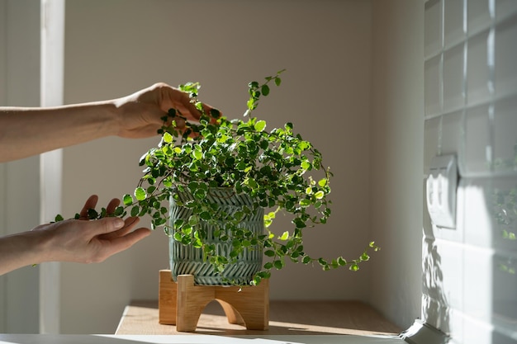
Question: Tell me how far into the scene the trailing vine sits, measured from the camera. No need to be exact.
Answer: 5 ft

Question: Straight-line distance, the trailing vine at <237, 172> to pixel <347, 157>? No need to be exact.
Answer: 2 ft

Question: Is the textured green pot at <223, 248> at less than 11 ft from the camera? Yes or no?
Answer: yes

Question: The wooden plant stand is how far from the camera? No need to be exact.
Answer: 5 ft

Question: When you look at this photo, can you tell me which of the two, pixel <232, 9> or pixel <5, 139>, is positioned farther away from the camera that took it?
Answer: pixel <232, 9>

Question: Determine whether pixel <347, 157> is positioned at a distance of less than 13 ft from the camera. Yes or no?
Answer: yes

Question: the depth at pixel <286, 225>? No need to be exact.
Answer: 7 ft

